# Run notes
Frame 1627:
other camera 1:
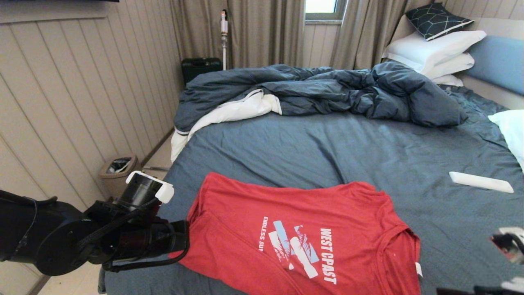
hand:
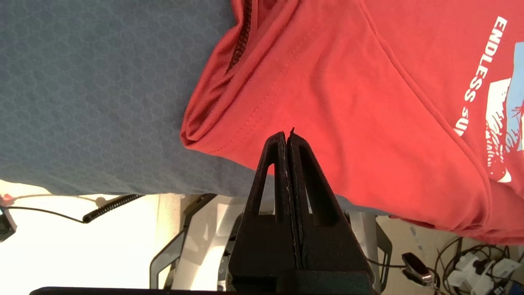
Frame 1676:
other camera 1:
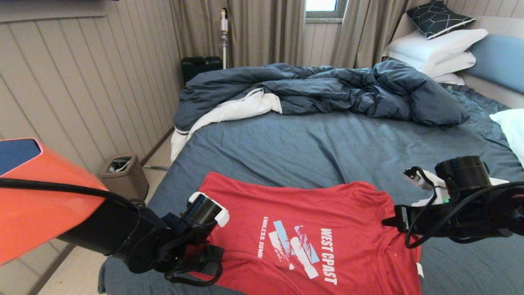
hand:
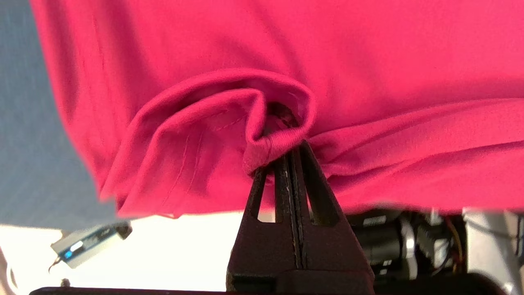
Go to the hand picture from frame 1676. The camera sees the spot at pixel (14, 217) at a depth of 16.8 cm.
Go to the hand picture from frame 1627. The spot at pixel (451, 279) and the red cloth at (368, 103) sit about 120.9 cm from each other.
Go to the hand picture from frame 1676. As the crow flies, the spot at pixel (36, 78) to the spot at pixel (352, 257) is 15.1 cm.
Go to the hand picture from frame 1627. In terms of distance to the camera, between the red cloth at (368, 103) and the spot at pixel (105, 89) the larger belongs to the red cloth at (368, 103).
